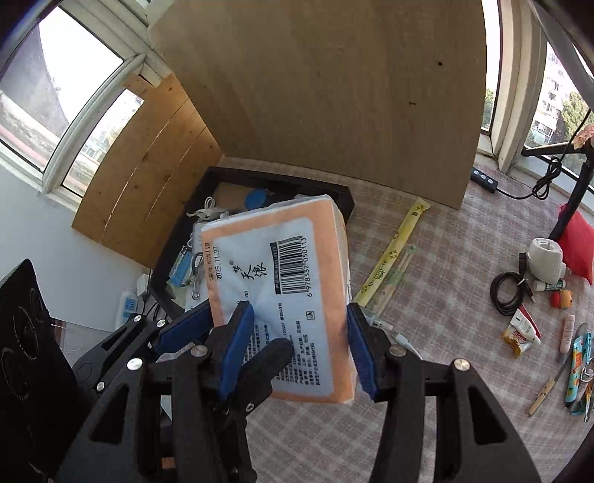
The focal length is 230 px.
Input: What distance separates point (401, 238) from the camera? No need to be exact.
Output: 30 cm
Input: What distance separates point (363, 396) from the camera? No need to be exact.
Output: 25 cm
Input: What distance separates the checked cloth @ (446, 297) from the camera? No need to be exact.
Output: 25 cm
